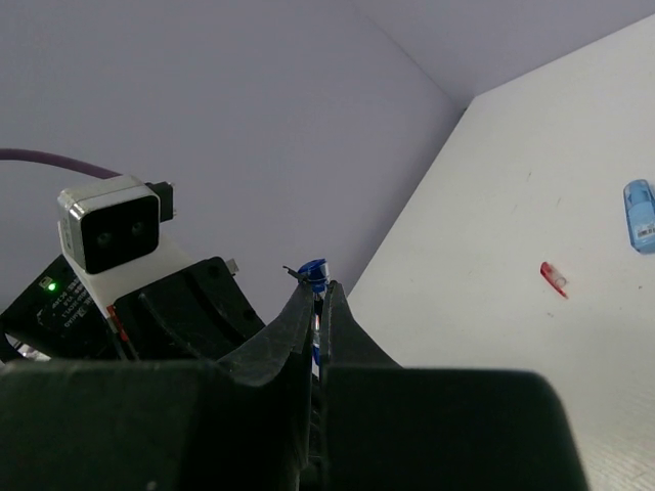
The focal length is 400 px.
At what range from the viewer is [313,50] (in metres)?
0.80

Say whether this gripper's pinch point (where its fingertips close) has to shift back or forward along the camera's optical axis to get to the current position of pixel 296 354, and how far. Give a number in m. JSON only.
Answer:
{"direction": "back", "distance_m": 0.065}

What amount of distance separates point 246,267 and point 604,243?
0.57 meters

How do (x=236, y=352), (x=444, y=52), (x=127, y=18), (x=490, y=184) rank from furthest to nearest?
(x=444, y=52) → (x=127, y=18) → (x=490, y=184) → (x=236, y=352)

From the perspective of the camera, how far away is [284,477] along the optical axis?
2.82 inches

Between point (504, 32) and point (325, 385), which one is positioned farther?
point (504, 32)

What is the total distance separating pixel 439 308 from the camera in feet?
1.71

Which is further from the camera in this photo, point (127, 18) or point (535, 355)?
point (127, 18)

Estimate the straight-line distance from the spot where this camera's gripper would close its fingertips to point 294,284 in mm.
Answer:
649

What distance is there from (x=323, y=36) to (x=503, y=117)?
0.39 m

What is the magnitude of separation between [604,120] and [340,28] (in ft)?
1.80

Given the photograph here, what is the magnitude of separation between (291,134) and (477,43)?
0.39 m

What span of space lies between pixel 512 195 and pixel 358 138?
385mm

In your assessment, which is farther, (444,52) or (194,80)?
(444,52)

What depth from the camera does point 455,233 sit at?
59.9cm

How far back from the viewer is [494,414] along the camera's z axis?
0.03m

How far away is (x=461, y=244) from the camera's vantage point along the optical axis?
1.868 ft

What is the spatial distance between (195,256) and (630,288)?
63.6 centimetres

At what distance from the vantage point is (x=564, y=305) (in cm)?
37.2

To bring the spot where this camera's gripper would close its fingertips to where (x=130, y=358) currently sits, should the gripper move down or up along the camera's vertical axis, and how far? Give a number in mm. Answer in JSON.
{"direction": "down", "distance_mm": 41}

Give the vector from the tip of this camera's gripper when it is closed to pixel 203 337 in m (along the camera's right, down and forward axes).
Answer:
(-0.061, 0.029, 0.053)

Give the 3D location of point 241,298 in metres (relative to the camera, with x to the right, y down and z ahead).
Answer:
(-0.054, 0.031, 0.226)

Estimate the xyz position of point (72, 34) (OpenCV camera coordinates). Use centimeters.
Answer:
(-43.4, -34.2, 65.1)

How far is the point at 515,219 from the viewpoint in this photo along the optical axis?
0.51 metres

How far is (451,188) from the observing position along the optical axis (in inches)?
27.38

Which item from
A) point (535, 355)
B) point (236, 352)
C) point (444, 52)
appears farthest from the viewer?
point (444, 52)

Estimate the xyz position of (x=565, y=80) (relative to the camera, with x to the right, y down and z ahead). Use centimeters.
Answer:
(35.1, -24.9, 60.9)
